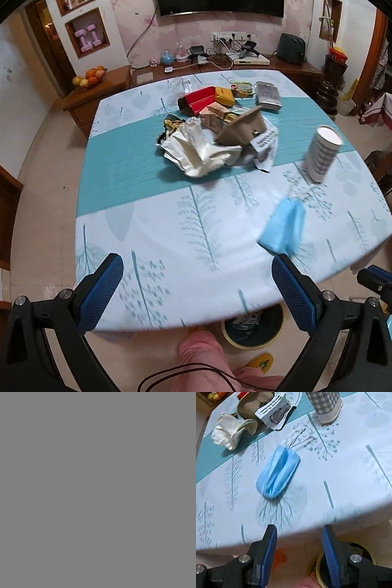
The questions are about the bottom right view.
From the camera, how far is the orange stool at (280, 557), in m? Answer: 0.858 m.
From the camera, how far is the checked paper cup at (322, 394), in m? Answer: 0.211 m.
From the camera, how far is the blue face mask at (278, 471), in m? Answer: 0.244 m.
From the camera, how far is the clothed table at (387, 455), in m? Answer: 0.190 m.
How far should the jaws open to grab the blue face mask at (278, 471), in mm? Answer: 48 mm.
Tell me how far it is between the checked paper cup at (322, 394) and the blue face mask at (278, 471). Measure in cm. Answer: 14.4 cm.
